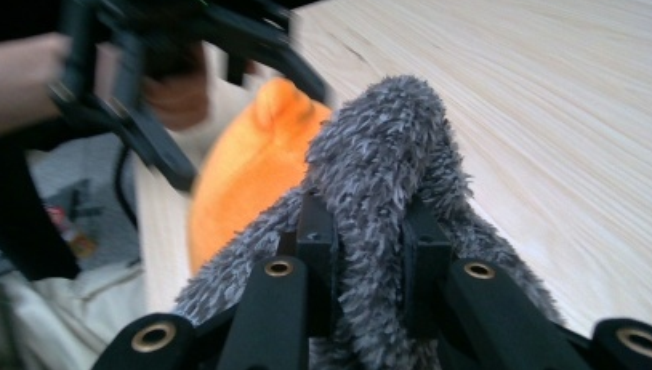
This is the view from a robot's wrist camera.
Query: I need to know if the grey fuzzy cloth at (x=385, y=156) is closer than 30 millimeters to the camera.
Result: no
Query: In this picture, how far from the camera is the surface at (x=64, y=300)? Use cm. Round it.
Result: ~35 centimeters
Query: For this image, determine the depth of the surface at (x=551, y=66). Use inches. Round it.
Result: ~13 inches
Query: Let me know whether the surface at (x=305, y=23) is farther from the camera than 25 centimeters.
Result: yes
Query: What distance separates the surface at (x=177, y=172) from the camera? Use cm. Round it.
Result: ~15 centimeters
